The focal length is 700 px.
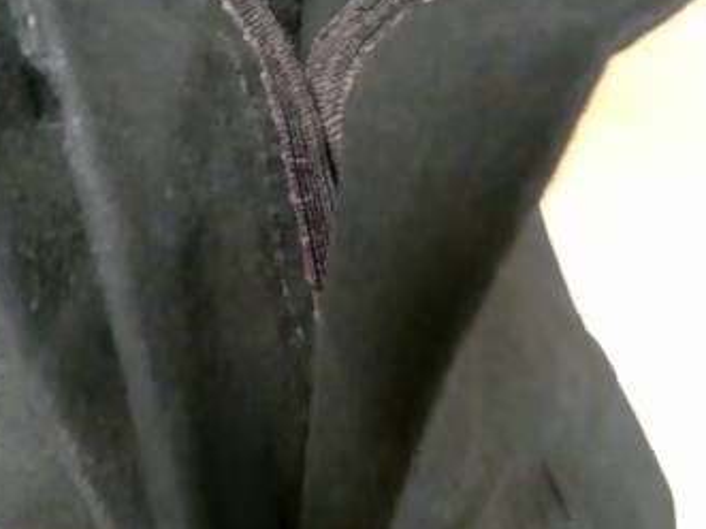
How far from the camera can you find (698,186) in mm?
329

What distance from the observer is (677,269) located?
31.7 cm

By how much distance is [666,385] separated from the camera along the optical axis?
304mm

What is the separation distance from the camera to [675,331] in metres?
0.31

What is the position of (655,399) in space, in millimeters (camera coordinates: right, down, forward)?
(125, 57, 301)

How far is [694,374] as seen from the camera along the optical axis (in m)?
0.31

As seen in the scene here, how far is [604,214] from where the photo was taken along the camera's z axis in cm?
31.0

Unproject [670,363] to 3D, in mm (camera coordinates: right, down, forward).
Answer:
(133, 42, 307)

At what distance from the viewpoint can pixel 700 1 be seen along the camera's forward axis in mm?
349

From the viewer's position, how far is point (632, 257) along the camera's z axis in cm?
31.1

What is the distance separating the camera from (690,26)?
0.34 metres
